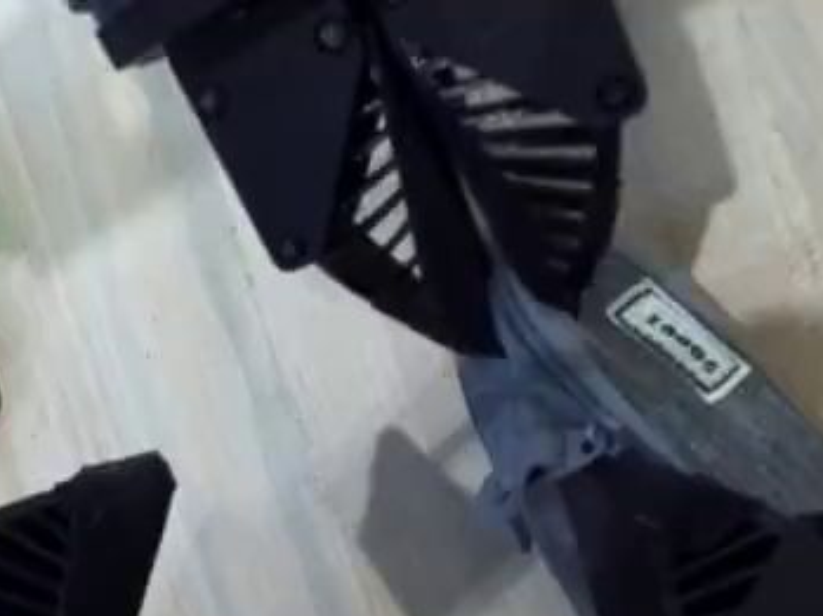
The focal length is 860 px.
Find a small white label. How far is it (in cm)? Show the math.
Position in the image: (647, 310)
Endpoints: (624, 293), (735, 389)
Apparent size = √((735 - 624)² + (389 - 293)²) = 147 px
Actual size ≈ 3.7 cm
Distance from the camera = focal length · actual size / apparent size = 860 · 3.7 / 147 = 21.6 cm
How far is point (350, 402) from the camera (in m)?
0.32
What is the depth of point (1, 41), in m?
0.38
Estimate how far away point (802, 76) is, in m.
0.24
